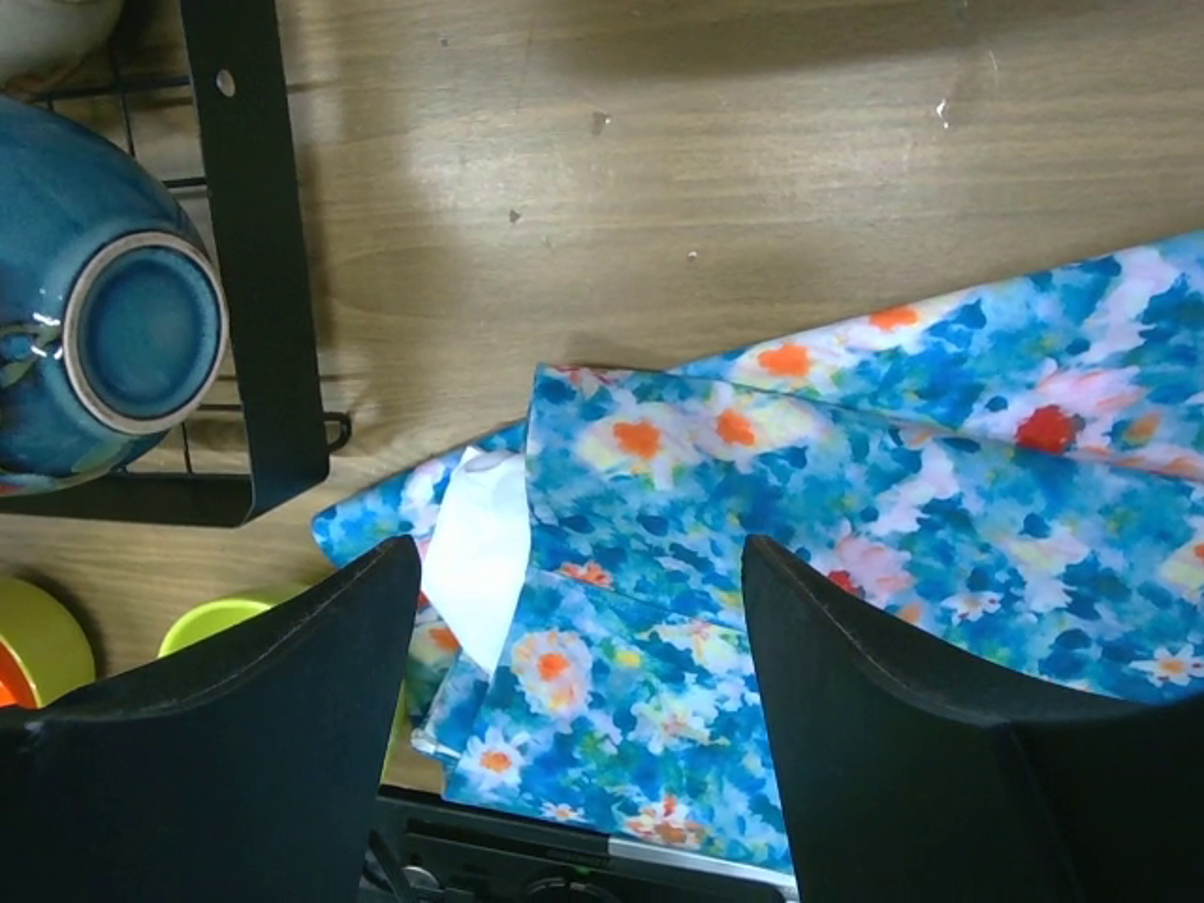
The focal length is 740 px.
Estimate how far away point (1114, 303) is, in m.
0.229
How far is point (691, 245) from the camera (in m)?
0.275
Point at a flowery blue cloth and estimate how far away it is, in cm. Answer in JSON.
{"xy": [981, 456], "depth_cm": 25.6}
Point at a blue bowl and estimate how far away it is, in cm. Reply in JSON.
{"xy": [115, 328], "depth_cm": 22.0}
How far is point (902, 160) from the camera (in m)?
0.251
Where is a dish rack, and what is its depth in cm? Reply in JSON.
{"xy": [232, 36], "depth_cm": 24.5}
